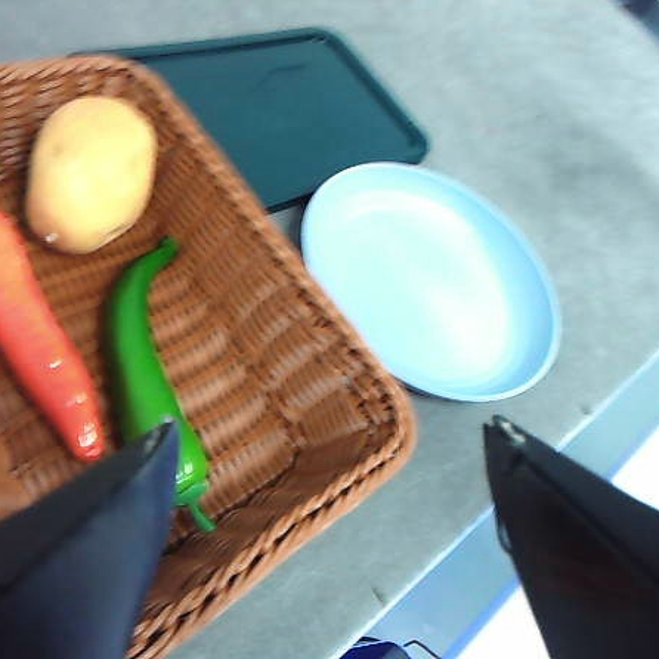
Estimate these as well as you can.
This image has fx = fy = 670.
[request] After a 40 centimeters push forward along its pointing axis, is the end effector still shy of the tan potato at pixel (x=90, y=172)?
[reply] nope
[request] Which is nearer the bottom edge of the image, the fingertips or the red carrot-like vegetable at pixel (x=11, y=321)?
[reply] the fingertips
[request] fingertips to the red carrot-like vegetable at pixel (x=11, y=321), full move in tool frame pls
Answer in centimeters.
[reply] left: 14.4 centimeters, then down: 4.0 centimeters, then forward: 16.3 centimeters
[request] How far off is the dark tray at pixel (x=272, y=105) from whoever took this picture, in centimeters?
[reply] 53.3 centimeters
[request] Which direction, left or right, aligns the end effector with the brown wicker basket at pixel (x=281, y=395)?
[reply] left
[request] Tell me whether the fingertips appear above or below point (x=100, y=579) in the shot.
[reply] above
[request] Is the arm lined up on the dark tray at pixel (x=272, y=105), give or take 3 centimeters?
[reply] nope
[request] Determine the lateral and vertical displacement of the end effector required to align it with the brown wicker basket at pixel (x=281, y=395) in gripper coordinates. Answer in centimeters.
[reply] left: 2.9 centimeters, then down: 10.1 centimeters
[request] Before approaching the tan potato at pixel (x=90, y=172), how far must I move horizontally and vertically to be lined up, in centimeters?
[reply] left: 12.1 centimeters, then up: 1.7 centimeters
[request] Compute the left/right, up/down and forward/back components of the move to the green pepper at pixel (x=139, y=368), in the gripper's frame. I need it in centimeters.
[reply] left: 9.1 centimeters, then down: 6.6 centimeters, then forward: 17.0 centimeters
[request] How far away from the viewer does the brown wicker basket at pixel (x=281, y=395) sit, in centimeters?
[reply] 36.3 centimeters
